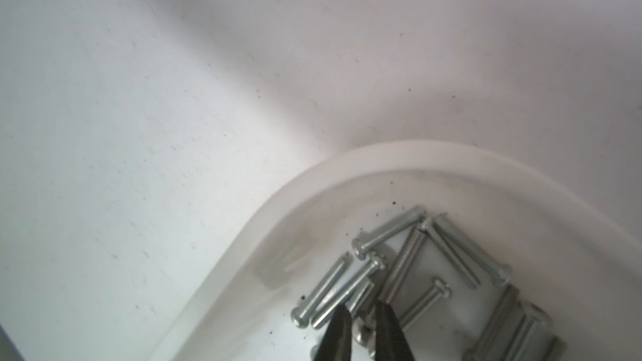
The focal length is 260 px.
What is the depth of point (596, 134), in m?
0.11
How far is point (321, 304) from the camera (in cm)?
11.7
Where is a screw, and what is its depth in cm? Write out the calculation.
Pixel: (302, 313)
Opposite edges: (294, 323), (350, 261)
Apparent span = √((350 - 294)² + (323 - 261)²) = 84 px
Real span ≈ 3.7 cm
Distance from the camera = focal length · real span / apparent span = 260 · 3.7 / 84 = 11.5 cm
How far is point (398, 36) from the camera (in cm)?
12.2
